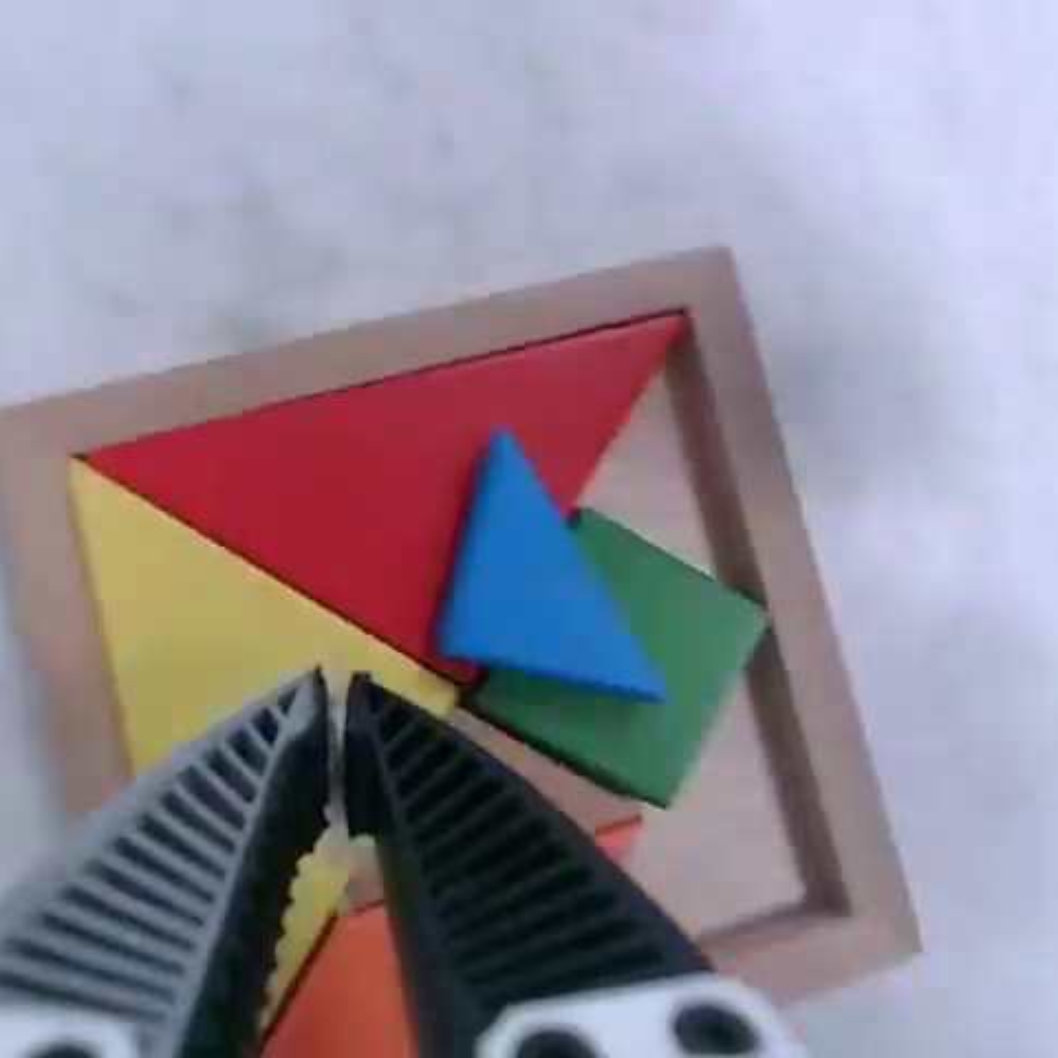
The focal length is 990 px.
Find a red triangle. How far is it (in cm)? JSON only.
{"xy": [342, 472], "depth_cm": 14.5}
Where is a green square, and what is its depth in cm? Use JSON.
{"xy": [688, 629], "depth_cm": 14.7}
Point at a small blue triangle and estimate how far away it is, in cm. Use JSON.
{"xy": [527, 583], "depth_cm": 14.0}
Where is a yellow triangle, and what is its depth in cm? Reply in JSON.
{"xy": [175, 629], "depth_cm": 14.0}
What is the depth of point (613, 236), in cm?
16.4
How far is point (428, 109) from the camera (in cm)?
16.2
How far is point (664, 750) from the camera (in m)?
0.145
